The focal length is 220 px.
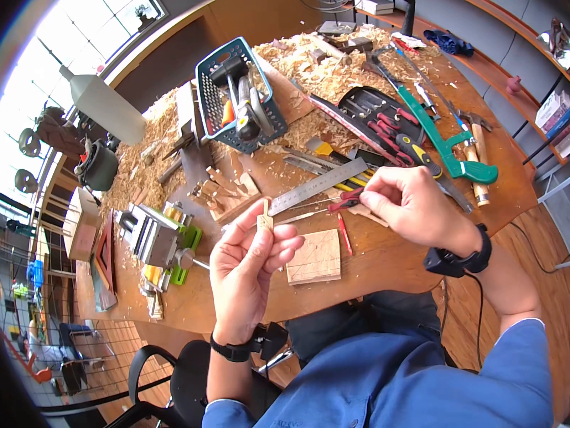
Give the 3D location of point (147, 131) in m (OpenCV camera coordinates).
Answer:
(-0.470, -0.275, 0.589)

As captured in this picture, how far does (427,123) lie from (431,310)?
0.448m

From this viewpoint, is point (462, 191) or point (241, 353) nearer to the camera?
point (241, 353)

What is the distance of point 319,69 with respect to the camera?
0.476m

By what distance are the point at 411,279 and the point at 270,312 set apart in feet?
0.830

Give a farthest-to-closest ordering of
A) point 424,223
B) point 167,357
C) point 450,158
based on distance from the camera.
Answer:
point 167,357 → point 450,158 → point 424,223

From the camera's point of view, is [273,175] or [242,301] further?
[273,175]

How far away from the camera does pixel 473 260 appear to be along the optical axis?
177 mm

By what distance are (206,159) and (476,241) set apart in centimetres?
49.9

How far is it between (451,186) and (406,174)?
21.3cm

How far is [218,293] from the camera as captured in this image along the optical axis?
22.0cm

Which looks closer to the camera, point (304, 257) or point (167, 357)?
point (304, 257)

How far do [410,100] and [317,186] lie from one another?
29.3 centimetres

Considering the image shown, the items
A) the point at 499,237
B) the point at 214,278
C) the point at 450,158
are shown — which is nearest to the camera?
the point at 214,278

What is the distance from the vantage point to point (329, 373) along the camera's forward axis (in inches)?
10.75

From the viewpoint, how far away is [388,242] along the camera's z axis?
0.341 metres

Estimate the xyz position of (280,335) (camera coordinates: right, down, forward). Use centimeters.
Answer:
(-1.0, 16.3, 26.4)

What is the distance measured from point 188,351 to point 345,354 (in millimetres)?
555

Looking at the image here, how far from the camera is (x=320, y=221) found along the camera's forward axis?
38.2 centimetres

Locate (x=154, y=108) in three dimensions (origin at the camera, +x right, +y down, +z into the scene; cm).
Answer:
(-48.2, -37.6, 62.0)

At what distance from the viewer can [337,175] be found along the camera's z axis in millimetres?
371

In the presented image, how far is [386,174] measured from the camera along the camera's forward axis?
0.229 m

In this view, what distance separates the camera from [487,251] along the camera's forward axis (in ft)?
0.549
